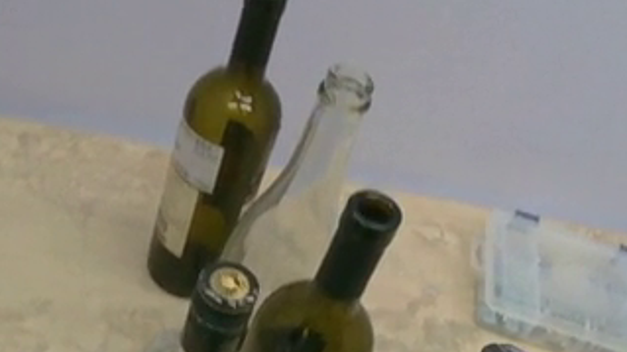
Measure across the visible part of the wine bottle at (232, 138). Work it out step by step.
Actual size: about 6.9 cm
Edges: (181, 121), (268, 150)
Apparent size = sqrt((268 - 181)^2 + (150 - 121)^2) = 92 px
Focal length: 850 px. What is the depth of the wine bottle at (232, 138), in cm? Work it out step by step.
Distance from the camera = focal length * actual size / apparent size = 850 * 6.9 / 92 = 63.8 cm
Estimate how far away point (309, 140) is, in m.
0.524
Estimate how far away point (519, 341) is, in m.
0.811
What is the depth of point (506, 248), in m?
0.848
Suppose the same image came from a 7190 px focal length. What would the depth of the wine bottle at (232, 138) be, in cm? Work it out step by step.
Distance from the camera = focal length * actual size / apparent size = 7190 * 6.9 / 92 = 539.2 cm
